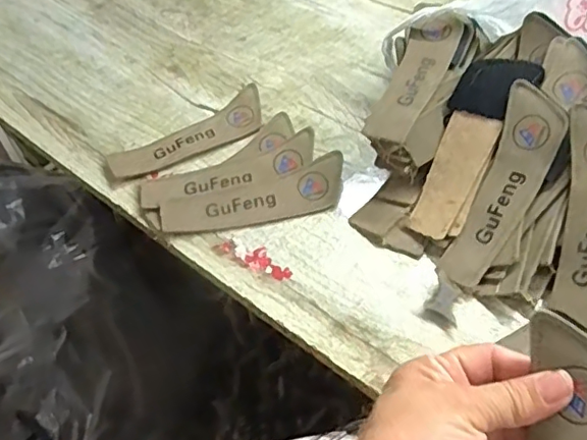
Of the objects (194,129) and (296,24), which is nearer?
(194,129)

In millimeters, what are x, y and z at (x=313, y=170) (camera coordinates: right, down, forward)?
(17, -42, 489)

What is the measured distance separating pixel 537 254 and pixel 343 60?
0.999 feet

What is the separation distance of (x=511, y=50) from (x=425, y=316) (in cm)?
23.9

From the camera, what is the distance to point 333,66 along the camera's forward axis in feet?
1.96

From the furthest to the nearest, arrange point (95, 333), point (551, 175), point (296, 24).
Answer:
point (95, 333) → point (296, 24) → point (551, 175)

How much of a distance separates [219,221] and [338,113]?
0.536 ft

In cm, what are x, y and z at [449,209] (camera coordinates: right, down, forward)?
(12.0, -0.8, 43.9)

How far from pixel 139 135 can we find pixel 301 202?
183mm

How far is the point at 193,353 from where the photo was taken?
2.730 ft

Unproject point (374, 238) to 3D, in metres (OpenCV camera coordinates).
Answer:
(0.064, 0.015, 0.453)

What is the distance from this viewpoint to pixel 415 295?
41.9 centimetres

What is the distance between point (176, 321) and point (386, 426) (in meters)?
0.64

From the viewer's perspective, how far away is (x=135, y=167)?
0.52 metres

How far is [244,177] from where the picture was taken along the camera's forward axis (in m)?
0.50

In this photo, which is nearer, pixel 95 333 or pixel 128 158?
pixel 128 158

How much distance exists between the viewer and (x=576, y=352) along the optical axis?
9.99 inches

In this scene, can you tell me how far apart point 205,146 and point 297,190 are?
107 mm

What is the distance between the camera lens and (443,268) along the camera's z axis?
1.394 feet

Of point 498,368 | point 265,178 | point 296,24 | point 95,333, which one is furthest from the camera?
point 95,333

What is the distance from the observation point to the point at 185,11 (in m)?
0.69

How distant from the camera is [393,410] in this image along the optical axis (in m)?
0.25

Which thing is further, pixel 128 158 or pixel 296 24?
pixel 296 24
